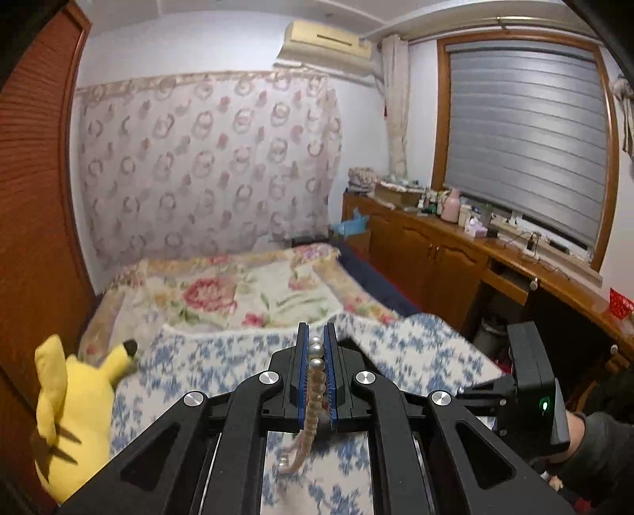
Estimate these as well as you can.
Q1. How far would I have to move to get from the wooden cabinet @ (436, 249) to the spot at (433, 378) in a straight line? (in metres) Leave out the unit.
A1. 1.29

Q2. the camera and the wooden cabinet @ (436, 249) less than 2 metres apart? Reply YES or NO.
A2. YES

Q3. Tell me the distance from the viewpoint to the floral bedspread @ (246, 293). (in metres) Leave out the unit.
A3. 1.08

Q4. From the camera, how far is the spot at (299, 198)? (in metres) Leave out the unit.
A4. 2.13

